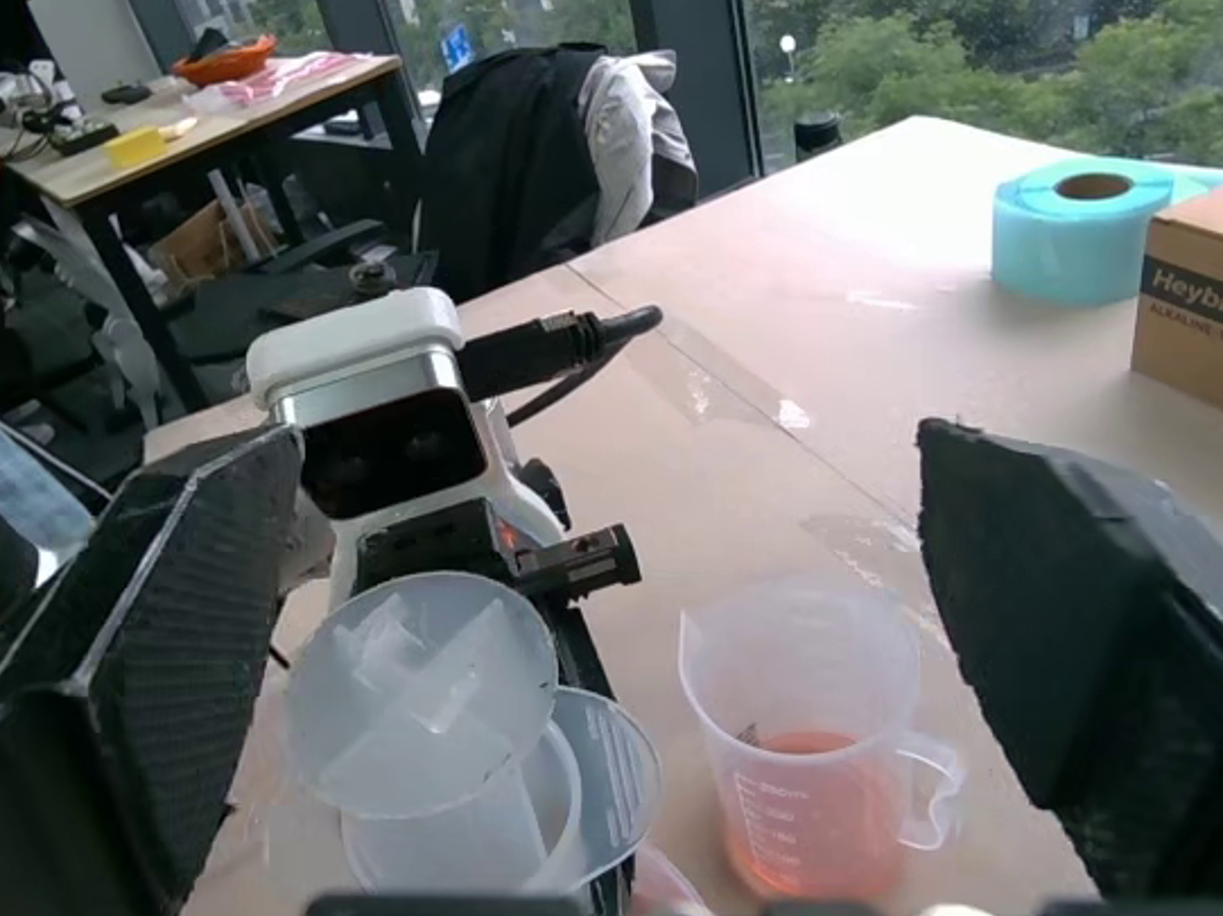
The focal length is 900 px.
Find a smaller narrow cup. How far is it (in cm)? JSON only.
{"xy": [812, 765], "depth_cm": 25.3}
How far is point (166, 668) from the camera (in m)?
0.07
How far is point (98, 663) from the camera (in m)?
0.06
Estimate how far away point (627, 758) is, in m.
0.16
